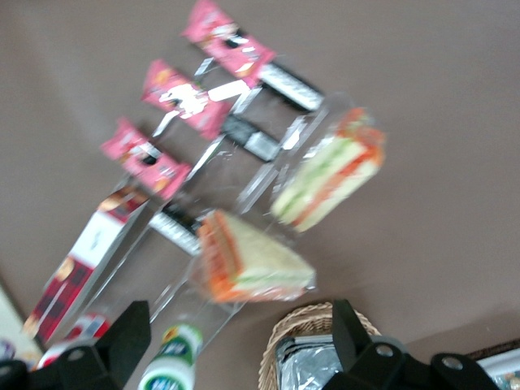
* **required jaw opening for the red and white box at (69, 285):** 4.8 cm
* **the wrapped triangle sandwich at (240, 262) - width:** 12.7 cm
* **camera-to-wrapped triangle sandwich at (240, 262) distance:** 27.5 cm
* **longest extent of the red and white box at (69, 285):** 24.7 cm
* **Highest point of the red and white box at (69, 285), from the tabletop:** 11.3 cm
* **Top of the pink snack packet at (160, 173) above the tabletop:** 6.7 cm
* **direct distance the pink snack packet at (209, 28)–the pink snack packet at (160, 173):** 20.6 cm
